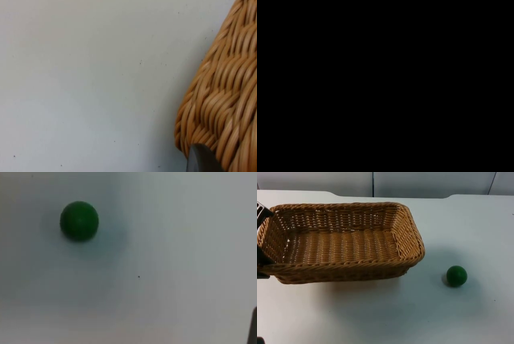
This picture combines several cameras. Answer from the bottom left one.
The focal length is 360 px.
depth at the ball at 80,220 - 40 cm.
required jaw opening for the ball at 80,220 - 4 cm.
